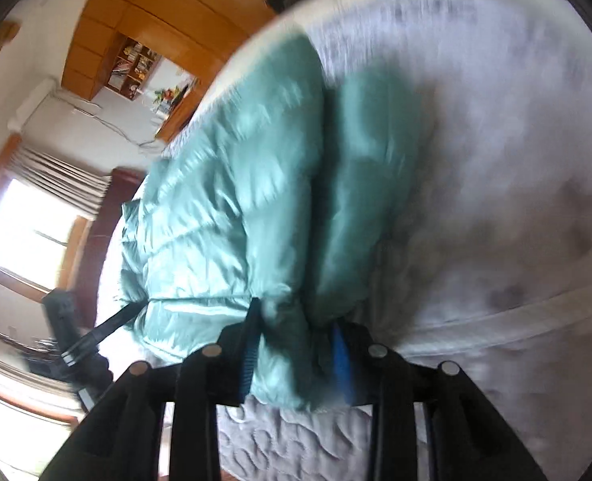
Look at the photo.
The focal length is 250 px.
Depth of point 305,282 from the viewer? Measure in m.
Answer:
0.12 metres
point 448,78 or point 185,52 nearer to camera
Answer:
Point 448,78
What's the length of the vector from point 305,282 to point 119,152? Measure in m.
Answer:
3.34 metres
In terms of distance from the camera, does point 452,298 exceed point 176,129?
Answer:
No
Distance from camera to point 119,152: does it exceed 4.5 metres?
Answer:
No
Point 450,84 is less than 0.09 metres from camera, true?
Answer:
No
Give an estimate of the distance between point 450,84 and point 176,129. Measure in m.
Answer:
3.29 metres
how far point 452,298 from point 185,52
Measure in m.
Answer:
2.72 metres
